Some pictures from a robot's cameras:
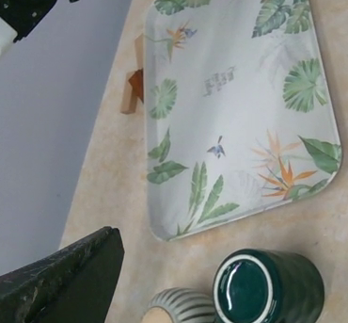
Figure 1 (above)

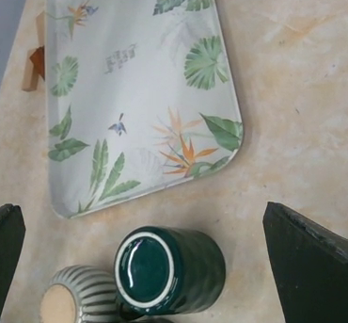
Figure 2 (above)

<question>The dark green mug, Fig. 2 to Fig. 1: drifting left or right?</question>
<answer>right</answer>
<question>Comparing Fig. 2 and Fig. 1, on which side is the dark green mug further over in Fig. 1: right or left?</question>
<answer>right</answer>
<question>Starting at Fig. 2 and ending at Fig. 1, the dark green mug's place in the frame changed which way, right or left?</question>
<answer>right</answer>
